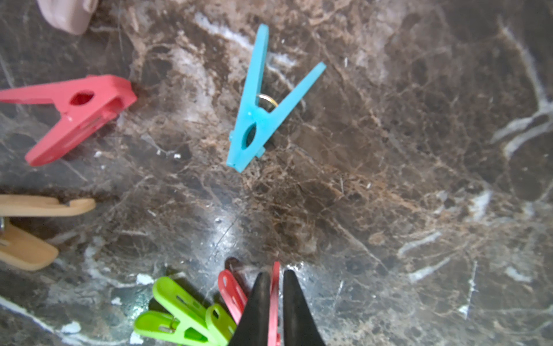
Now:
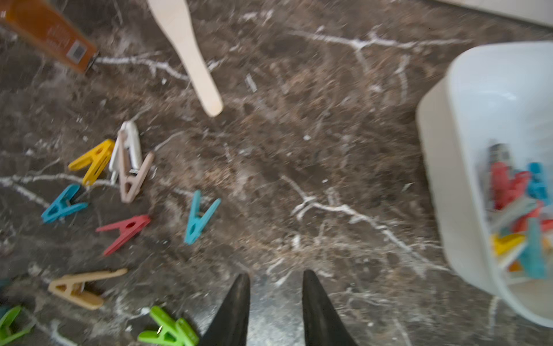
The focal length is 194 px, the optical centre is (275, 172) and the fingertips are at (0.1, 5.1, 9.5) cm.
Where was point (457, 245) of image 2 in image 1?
out of view
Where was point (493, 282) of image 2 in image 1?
out of view
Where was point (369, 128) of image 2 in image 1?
out of view
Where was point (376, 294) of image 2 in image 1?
out of view
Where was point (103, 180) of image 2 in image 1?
out of view
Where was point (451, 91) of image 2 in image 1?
out of view
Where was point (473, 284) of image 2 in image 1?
out of view
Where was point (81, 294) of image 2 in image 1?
[6, 235]
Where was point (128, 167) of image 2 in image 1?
out of view
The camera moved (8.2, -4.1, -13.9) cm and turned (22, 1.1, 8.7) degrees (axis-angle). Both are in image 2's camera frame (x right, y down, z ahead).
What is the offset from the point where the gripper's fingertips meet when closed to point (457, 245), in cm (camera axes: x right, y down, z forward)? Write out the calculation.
Match in image 1: out of view, so can't triangulate
Estimated depth ≈ 20.0 cm
Right of the camera ≈ 18.8 cm
Down from the camera ≈ 7.1 cm
Offset = (right, down, depth) - fingertips = (18.8, 7.1, 20.0) - (0.1, 5.1, 9.5) = (18.7, 2.0, 10.5) cm
Would closing now pinch that exact spot? no
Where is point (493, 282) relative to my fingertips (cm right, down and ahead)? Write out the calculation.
Match in image 1: out of view, so can't triangulate
Estimated depth ≈ 16.6 cm
Right of the camera ≈ 18.7 cm
Down from the camera ≈ 8.8 cm
Offset = (right, down, depth) - fingertips = (18.7, 8.8, 16.6) - (0.1, 5.1, 9.5) = (18.6, 3.7, 7.1) cm
Would closing now pinch that exact spot? no
